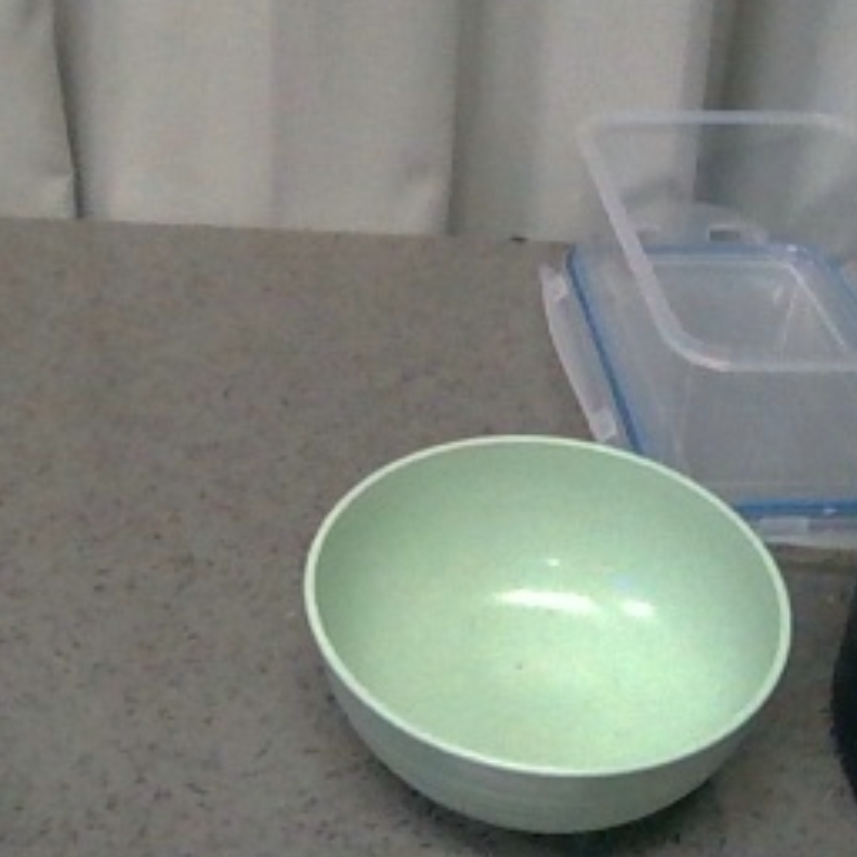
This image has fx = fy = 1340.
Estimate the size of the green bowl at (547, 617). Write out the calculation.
True size: about 13.0 cm
Edge pixels: (316, 634), (788, 634)
Size in the image = 788 - 316 = 472 px
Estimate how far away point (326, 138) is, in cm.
66.1
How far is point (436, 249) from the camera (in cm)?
68.0
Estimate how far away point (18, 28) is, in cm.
64.3
